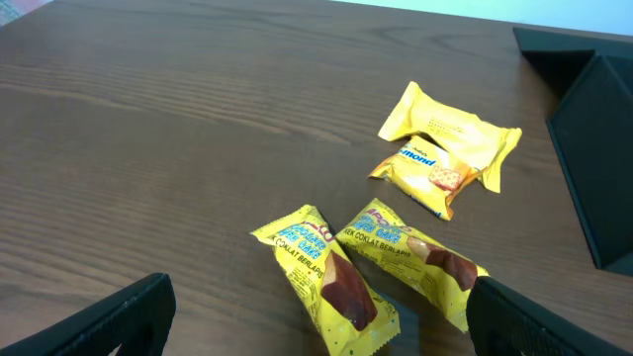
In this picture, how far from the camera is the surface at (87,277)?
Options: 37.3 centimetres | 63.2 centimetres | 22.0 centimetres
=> 22.0 centimetres
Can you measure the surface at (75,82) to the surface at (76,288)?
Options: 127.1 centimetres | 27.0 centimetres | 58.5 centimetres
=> 27.0 centimetres
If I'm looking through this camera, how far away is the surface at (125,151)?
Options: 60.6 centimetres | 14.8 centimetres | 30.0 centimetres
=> 30.0 centimetres
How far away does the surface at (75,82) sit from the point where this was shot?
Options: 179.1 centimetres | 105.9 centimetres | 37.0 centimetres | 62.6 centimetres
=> 37.0 centimetres
